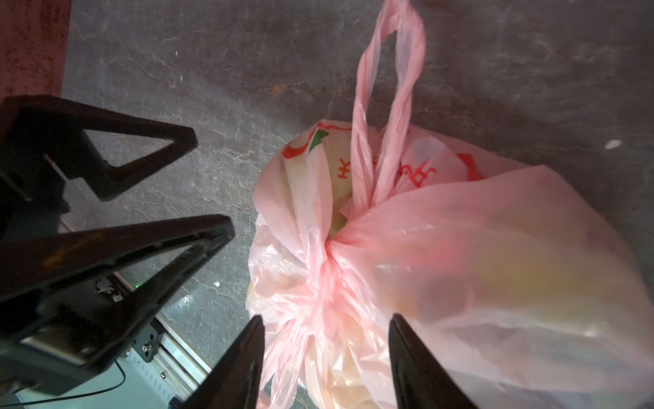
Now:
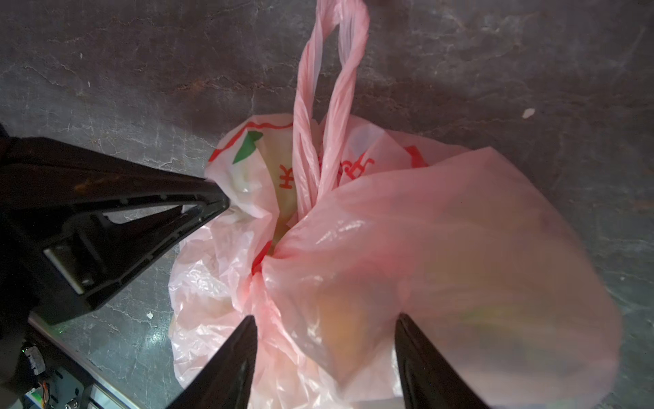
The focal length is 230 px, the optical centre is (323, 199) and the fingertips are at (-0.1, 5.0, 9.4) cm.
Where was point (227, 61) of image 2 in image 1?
[309, 69]
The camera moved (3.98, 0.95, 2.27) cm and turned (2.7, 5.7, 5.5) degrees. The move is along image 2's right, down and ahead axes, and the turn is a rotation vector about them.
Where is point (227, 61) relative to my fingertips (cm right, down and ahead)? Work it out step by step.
Same point in image 1: (309, 69)
Lens distortion: small
Without the rotation = (309, 69) rotated by (-2.7, -5.7, -5.5) degrees = (275, 84)
Parallax in x = 275 - 227 = 48 px
Pixels from centre = 275 - 323 = -48 px
Depth = (focal length * move right - pixels from centre * move ahead) / parallax = (230 * 3.98 - (-48) * 2.27) / 48 = (915.4 - (-108.96)) / 48 = 1024.36 / 48 = 21.3 cm
Right of the camera: about -8.8 cm
Down from the camera: about -12.0 cm
Offset = (right, down, depth) - fingertips = (-8.8, -12.0, 21.3) - (-0.1, 5.0, 9.4) = (-8.7, -17.0, 11.9) cm
Between the fingers? no
